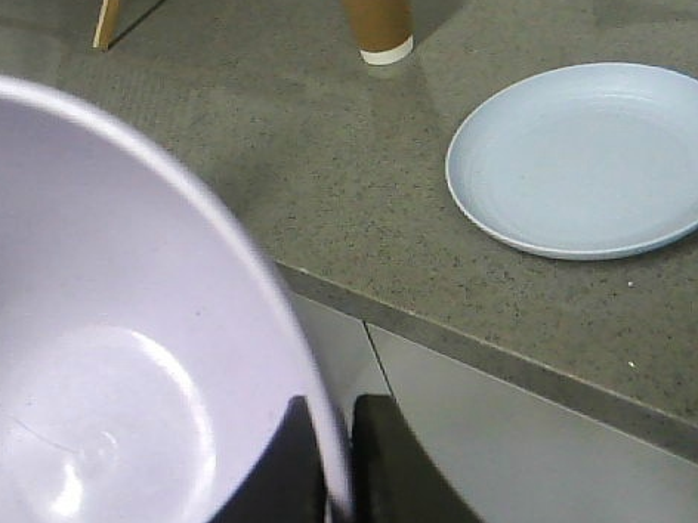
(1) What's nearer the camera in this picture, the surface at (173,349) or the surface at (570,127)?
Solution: The surface at (173,349).
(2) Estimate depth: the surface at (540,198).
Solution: 57.1 centimetres.
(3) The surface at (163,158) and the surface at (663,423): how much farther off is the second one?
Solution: 32.4 centimetres.
